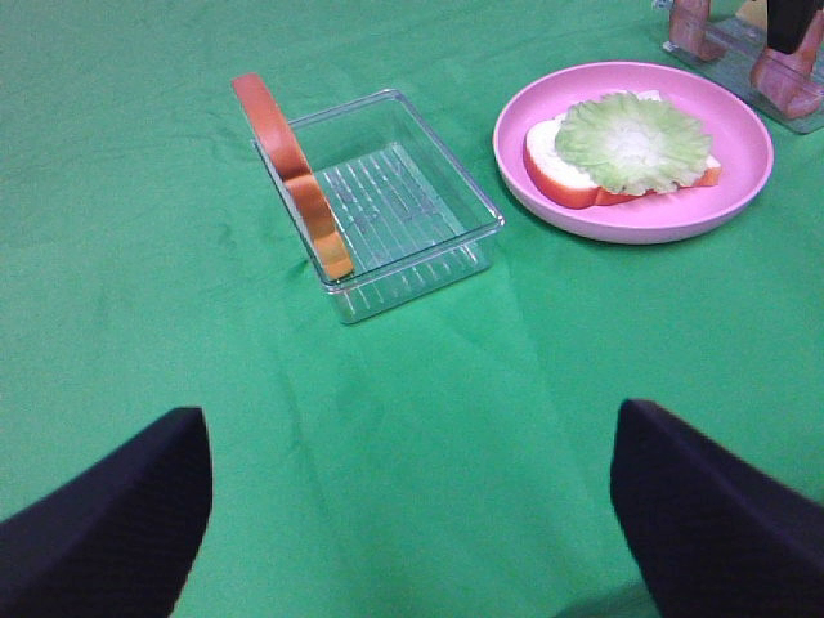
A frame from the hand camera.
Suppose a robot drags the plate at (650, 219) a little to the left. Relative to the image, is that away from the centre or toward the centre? toward the centre
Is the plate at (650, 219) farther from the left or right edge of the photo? left
